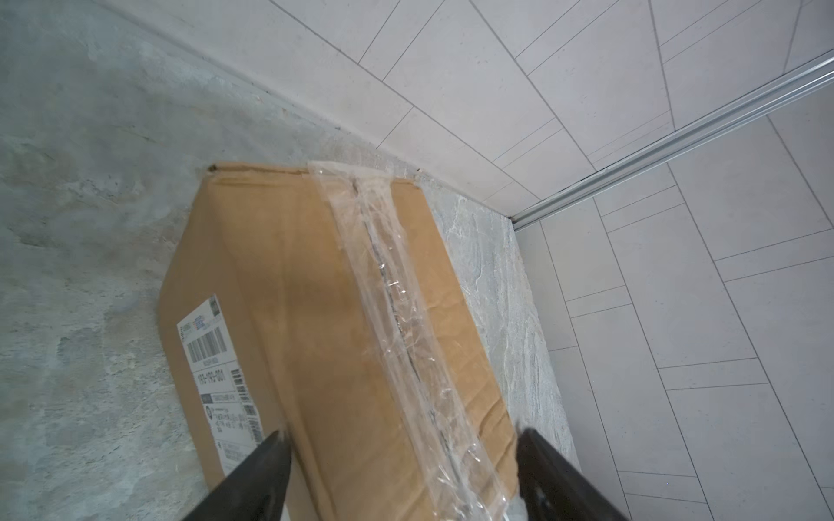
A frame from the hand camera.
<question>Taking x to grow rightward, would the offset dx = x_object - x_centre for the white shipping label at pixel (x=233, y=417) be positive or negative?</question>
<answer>negative</answer>
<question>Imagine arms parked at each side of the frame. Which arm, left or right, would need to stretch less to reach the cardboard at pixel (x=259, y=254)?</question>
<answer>left</answer>
